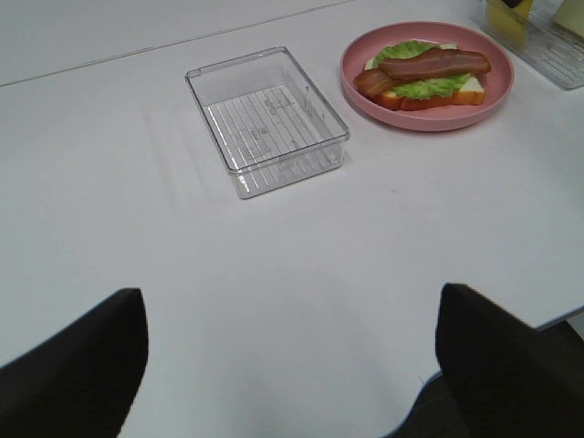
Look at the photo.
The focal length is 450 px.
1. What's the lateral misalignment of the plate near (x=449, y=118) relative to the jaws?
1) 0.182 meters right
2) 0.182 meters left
1
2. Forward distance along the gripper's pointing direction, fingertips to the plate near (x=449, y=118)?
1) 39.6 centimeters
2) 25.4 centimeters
1
